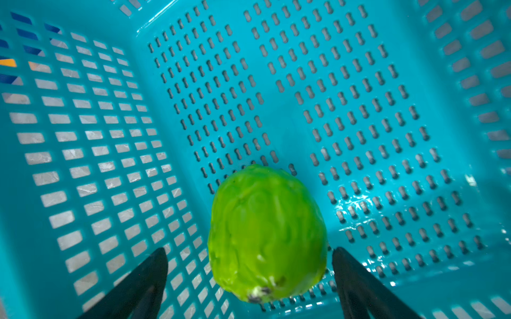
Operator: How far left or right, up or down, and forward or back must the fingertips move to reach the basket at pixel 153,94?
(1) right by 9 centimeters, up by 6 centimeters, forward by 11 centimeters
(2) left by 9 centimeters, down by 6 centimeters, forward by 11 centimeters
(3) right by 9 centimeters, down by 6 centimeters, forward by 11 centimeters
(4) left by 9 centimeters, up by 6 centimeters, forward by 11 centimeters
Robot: 4
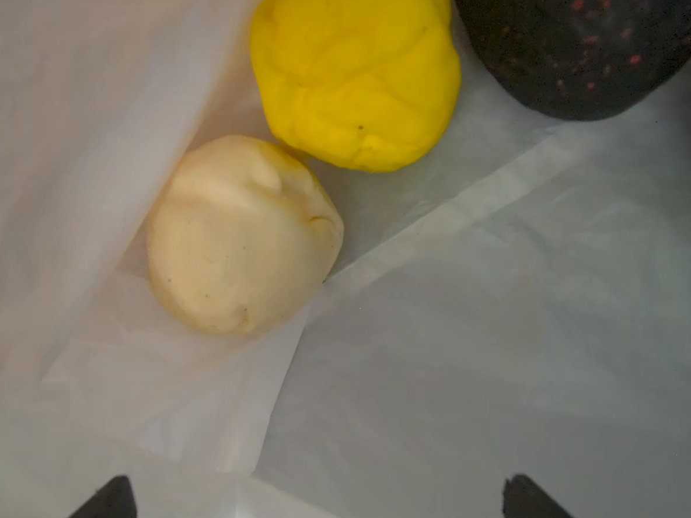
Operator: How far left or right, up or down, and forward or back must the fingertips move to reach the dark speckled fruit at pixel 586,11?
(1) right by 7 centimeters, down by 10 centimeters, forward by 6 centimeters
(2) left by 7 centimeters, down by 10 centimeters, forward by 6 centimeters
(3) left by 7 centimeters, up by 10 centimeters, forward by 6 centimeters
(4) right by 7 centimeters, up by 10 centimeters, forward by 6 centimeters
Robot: 4
